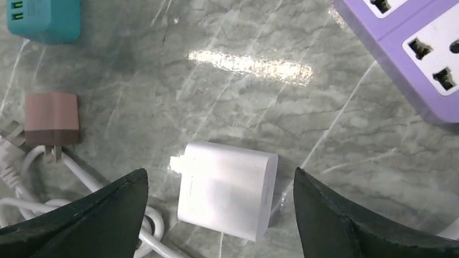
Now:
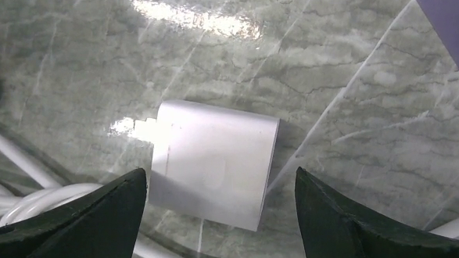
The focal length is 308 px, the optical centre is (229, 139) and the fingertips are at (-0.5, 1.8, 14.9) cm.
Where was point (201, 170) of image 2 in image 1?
[214, 192]
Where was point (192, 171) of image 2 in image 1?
[208, 194]
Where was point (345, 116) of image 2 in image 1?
[329, 153]
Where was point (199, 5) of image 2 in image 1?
[219, 72]
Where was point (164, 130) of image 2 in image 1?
[189, 163]
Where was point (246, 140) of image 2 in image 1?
[247, 169]
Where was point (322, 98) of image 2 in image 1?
[311, 138]
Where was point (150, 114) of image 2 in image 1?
[183, 152]
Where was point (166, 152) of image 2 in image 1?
[190, 180]
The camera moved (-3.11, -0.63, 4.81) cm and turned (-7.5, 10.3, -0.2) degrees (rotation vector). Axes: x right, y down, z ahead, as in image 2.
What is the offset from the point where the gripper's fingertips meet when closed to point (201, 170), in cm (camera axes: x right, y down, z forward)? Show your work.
Same point in image 1: (214, 192)
Lens distortion: small
With the camera's turn undone = (214, 192) rotated by (7.5, -10.3, 0.2) degrees = (158, 152)
Shift in x = 158 - 201 = -43 px
Pixels from centre = 158 - 229 = -71 px
Depth = (focal length * move right - pixels from centre * move ahead) / shift = (308 * (-3.11) - (-71) * 4.81) / (-43) = (-957.88 - (-341.51)) / (-43) = -616.37 / (-43) = 14.3 cm
Right of the camera = (x - centre x) * depth / focal length = (201 - 229) * 14.3 / 308 = -1.3 cm
Down from the camera = (y - centre y) * depth / focal length = (170 - 139) * 14.3 / 308 = 1.4 cm
Offset = (right, down, depth) - fingertips = (-1.3, 1.4, 14.3) - (-0.5, 1.8, 14.9) = (-0.8, -0.4, -0.6) cm
Between the fingers? yes
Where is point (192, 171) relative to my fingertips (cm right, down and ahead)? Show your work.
Same point in image 1: (208, 194)
Lens distortion: small
With the camera's turn undone = (208, 194) rotated by (7.5, -10.3, 0.2) degrees = (152, 154)
Shift in x = 152 - 192 = -40 px
Pixels from centre = 152 - 229 = -77 px
Depth = (focal length * move right - pixels from centre * move ahead) / shift = (308 * (-3.11) - (-77) * 4.81) / (-40) = (-957.88 - (-370.37)) / (-40) = -587.51 / (-40) = 14.7 cm
Right of the camera = (x - centre x) * depth / focal length = (192 - 229) * 14.7 / 308 = -1.8 cm
Down from the camera = (y - centre y) * depth / focal length = (171 - 139) * 14.7 / 308 = 1.5 cm
Offset = (right, down, depth) - fingertips = (-1.8, 1.5, 14.7) - (-0.5, 1.8, 14.9) = (-1.3, -0.3, -0.2) cm
Between the fingers? yes
